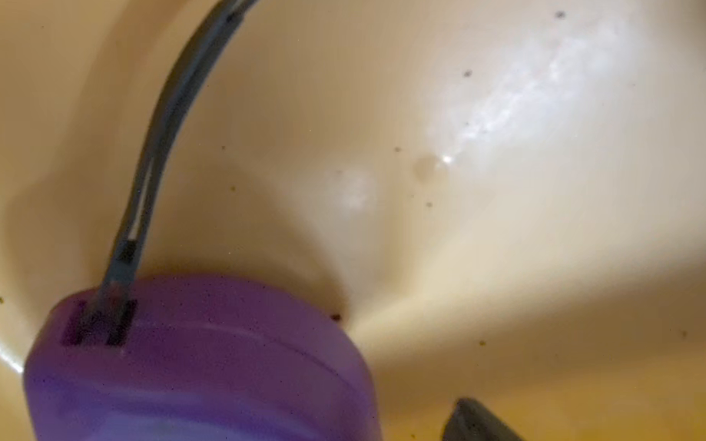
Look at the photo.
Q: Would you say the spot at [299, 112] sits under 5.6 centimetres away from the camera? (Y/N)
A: N.
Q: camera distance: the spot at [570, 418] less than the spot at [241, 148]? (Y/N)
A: N.
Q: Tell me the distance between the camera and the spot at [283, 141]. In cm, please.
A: 9 centimetres.
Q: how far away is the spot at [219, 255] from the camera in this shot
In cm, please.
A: 11 centimetres.
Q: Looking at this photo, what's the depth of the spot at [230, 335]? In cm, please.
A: 10 centimetres.
